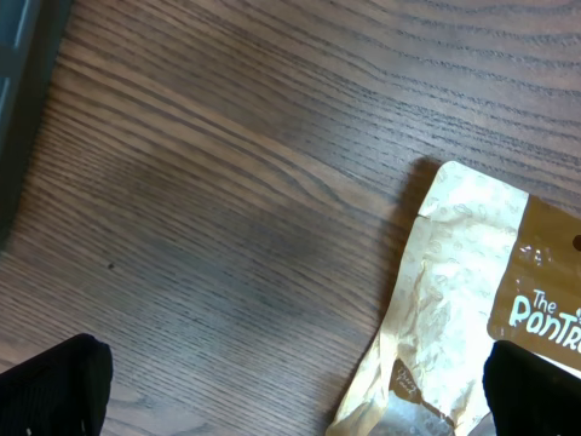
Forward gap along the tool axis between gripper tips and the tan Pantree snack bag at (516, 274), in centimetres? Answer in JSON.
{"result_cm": 7.4}
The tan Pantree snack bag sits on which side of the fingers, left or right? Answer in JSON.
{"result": "right"}
